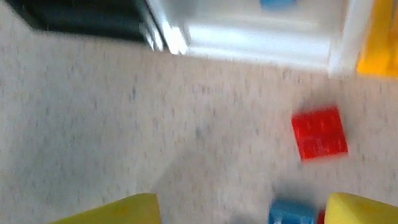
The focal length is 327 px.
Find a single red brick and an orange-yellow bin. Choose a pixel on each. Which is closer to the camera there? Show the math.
Single red brick: at (319, 133), depth: about 21.2 cm
Orange-yellow bin: at (385, 51), depth: about 17.1 cm
Comparison: 17.1 < 21.2
Closer: orange-yellow bin
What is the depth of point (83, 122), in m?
0.288
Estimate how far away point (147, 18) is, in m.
0.201
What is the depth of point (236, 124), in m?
0.249
